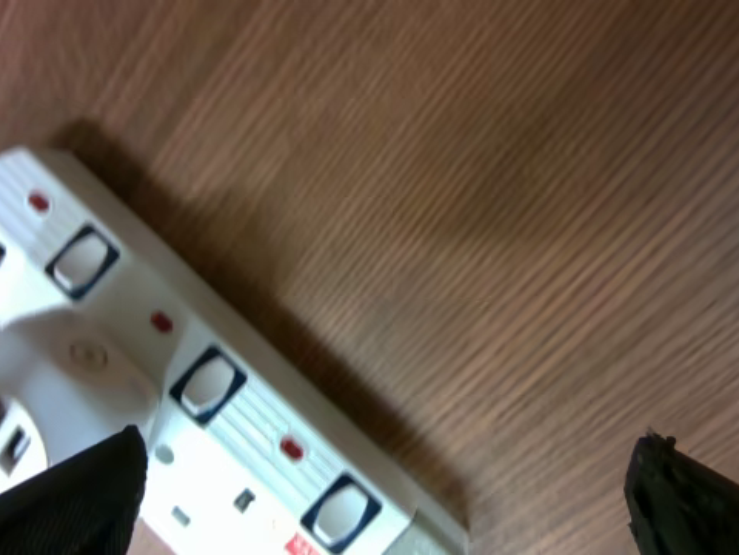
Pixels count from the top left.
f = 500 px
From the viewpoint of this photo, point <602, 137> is 13 centimetres away.
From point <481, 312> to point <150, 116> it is 12 centimetres.
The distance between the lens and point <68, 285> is 15 centimetres.
